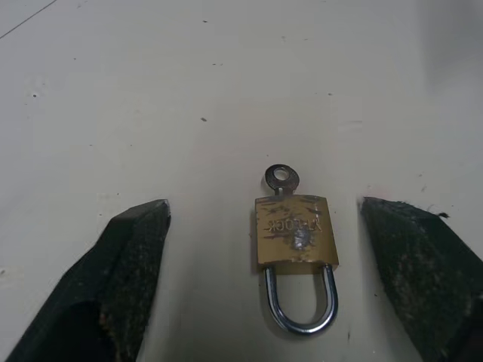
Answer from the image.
1. Sanity check: how long is the brass padlock really? [inches]
About 2.1 in.
2. Before I do anything, I need to know how wide the brass padlock is. [inches]
About 0.9 in.
